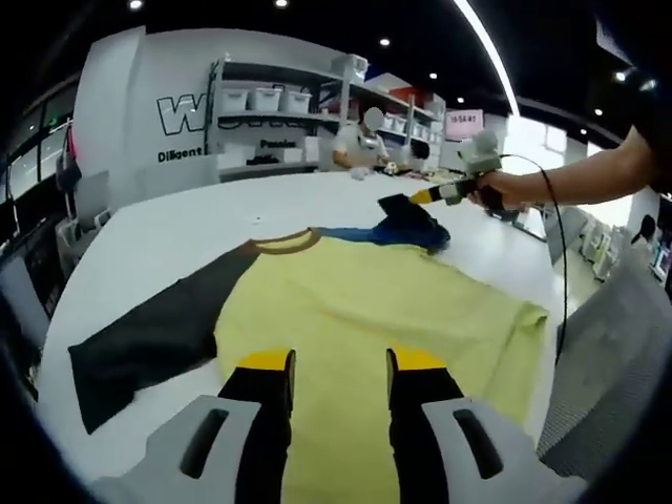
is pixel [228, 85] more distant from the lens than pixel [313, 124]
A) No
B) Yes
A
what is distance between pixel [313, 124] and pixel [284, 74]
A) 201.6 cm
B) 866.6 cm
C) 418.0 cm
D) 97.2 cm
D
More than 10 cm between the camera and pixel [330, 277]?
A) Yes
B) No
A
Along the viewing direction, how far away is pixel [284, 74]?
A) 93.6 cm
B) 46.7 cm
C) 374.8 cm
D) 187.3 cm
D
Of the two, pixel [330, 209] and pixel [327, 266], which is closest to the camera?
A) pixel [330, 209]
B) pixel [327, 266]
B
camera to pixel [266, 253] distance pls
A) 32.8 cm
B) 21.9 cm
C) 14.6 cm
A
